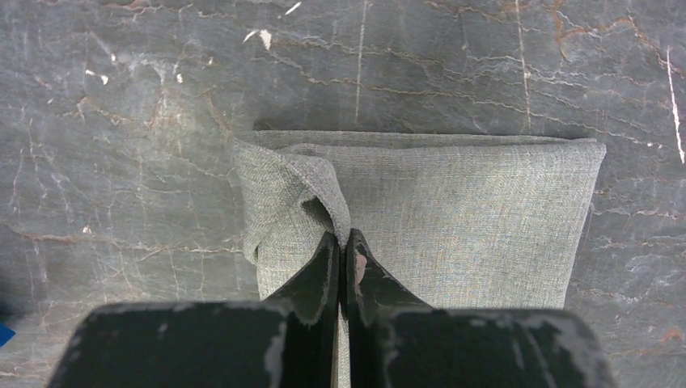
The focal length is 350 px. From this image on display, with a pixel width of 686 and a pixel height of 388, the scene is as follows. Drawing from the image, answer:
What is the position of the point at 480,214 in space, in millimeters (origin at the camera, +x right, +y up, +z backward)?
(73, -11, -193)

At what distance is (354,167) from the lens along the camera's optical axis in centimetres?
17.6

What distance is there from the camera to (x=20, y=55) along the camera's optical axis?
5.68 inches

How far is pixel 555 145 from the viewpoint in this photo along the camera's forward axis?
0.606ft

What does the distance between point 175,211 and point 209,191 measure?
2.1 centimetres

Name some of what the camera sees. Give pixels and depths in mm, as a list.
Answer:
- cloth (343, 241): 129 mm
- napkin (478, 210): 192 mm

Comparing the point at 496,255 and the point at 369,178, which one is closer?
the point at 369,178

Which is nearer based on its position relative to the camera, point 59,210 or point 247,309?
point 247,309

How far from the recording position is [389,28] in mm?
158

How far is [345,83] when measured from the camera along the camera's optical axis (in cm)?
16.4

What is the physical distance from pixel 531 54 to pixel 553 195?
76mm

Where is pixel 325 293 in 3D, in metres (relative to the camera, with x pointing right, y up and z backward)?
(-0.005, -0.023, -0.083)

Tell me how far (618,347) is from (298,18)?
0.983 feet

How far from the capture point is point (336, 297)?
80 millimetres

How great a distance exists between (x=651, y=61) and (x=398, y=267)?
0.561 feet

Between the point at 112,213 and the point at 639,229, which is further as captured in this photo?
the point at 639,229

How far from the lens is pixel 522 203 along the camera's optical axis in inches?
7.57

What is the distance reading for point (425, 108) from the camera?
173mm
